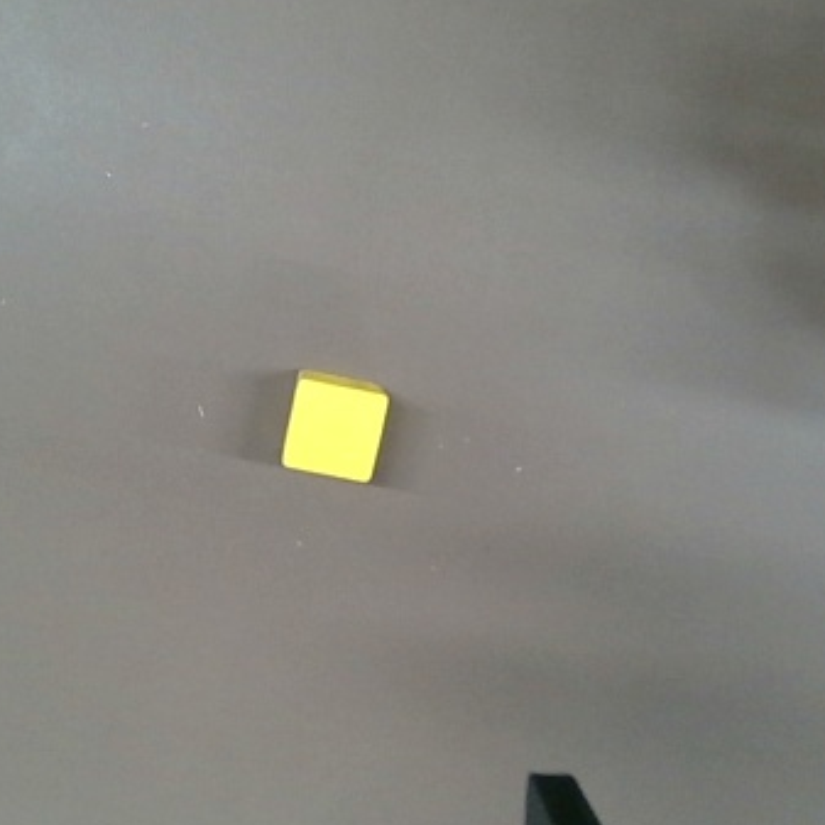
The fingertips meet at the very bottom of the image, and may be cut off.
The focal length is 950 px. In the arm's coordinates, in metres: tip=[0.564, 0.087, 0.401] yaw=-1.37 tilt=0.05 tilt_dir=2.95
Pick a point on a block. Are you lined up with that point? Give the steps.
Block: at (336, 424)
Where the gripper would land: (304, 458)
Offset right in the image ≈ 0.018 m
Offset up in the image ≈ 0.019 m
Image right, in the arm's axes = (cos(yaw), sin(yaw)) = (cos(-1.37), sin(-1.37)) = (0.199, -0.980)
Image up, in the arm's axes = (-sin(yaw), cos(yaw)) = (0.980, 0.199)
Move = offset right · image right + offset up · image up = 0.018 · (0.199, -0.980) + 0.019 · (0.980, 0.199) = (0.022, -0.014) m
Goal = tip + move = (0.564, 0.087) + (0.022, -0.014) = (0.586, 0.073) m
Length of the move = √(0.022² + (-0.014)²) = 0.026 m
Lined up (within 0.02 m)? 0.026 ≥ 0.02, so no
